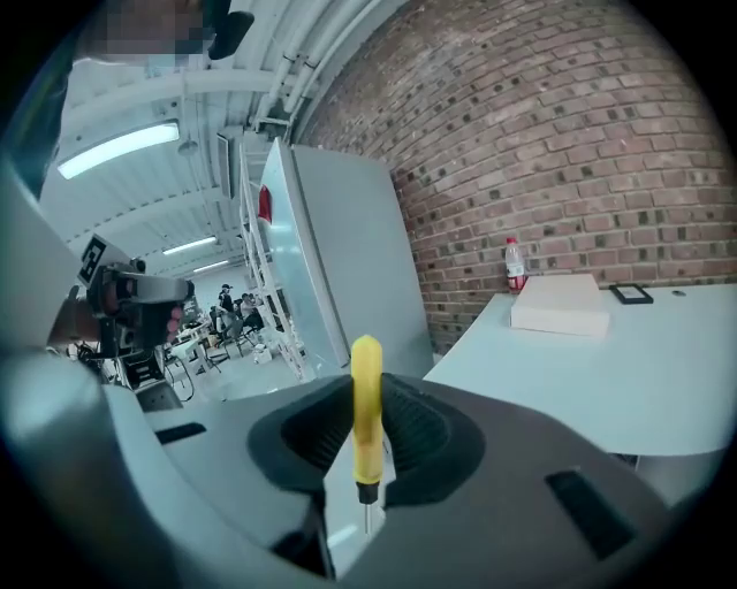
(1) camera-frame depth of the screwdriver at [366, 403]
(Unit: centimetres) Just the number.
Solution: 10.3
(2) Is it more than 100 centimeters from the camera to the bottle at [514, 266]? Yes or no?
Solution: No.
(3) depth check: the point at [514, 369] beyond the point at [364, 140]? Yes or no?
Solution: No.
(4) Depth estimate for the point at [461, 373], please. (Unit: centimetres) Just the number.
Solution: 34.0
